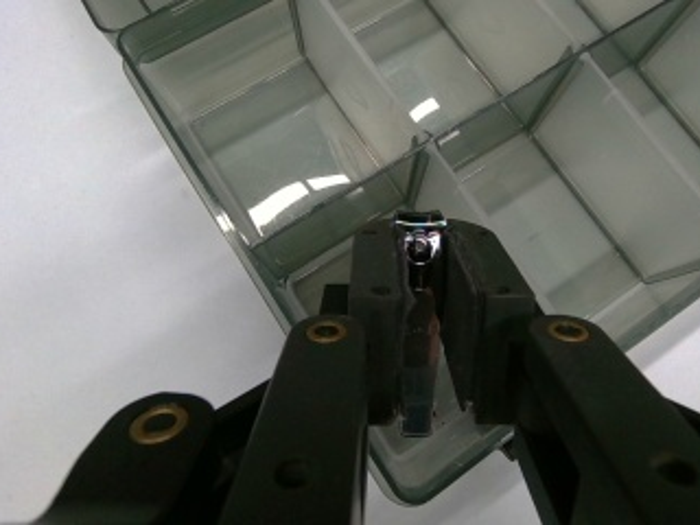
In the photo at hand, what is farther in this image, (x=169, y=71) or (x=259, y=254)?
(x=169, y=71)

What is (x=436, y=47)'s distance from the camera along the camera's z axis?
0.532 ft

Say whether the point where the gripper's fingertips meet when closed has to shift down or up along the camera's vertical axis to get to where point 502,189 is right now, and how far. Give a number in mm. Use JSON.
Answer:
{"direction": "up", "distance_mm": 26}

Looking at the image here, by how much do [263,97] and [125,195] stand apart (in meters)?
0.054

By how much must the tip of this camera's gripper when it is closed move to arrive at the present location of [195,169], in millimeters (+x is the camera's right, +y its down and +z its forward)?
(-56, -24, 5)

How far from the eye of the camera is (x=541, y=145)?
15.1 cm

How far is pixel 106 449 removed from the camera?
0.186 ft

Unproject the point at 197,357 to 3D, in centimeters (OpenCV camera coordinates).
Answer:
(-4.4, 2.8, 14.3)

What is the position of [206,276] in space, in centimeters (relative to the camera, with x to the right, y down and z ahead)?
(-4.3, 0.4, 14.8)

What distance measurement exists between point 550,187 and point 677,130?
2.03 inches

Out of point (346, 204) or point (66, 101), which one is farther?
point (66, 101)

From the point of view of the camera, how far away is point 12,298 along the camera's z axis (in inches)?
5.86

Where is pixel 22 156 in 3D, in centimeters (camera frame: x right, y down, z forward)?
(-10.3, -3.4, 15.9)

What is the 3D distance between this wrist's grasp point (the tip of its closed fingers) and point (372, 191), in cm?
2.6

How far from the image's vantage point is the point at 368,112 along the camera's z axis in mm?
133

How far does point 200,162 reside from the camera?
152mm

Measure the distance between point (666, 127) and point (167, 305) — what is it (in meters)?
0.173

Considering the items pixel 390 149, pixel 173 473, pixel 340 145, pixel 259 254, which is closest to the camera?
pixel 173 473

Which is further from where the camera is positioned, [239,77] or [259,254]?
[239,77]

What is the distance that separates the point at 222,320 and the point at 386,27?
113 mm

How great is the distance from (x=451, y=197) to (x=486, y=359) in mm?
55

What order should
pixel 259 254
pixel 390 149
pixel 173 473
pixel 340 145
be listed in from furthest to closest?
pixel 340 145
pixel 390 149
pixel 259 254
pixel 173 473

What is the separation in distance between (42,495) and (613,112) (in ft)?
0.601

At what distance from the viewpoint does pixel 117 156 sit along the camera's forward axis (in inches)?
6.22

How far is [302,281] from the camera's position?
14.6 centimetres

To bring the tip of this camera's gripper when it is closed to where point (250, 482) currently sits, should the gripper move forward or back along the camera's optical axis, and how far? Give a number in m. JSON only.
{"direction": "back", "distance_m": 0.063}

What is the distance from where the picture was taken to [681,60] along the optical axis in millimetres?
141
